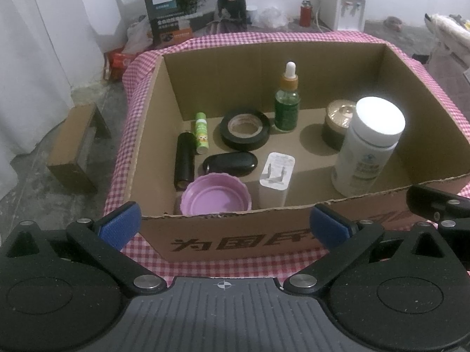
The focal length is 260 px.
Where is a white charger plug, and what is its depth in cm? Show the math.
Position in the image: (276, 178)
Edges: (259, 177), (289, 185)
Size in pixels = sqrt((289 - 259)**2 + (185 - 177)**2) = 31 px
Actual size ~ 2.9 cm
Distance = focal length * actual size / size in pixels = 260 * 2.9 / 31 = 24.3 cm
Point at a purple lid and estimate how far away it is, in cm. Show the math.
Position in the image: (214, 197)
Edges: (181, 196), (248, 191)
Size in pixels = sqrt((248 - 181)**2 + (196 - 191)**2) = 67 px
Actual size ~ 7.0 cm
Distance = focal length * actual size / size in pixels = 260 * 7.0 / 67 = 27.2 cm
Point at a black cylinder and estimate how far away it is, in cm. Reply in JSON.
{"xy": [184, 165], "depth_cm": 30.2}
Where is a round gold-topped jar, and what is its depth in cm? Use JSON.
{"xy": [336, 122], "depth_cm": 29.3}
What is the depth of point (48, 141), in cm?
108.3
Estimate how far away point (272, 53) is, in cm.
31.7
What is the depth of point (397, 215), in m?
0.195
